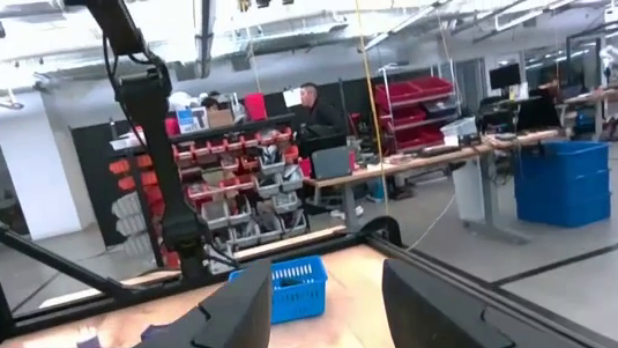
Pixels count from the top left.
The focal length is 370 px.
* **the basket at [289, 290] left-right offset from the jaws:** Left: 0.012 metres.
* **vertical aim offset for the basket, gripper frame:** Down: 0.236 metres.
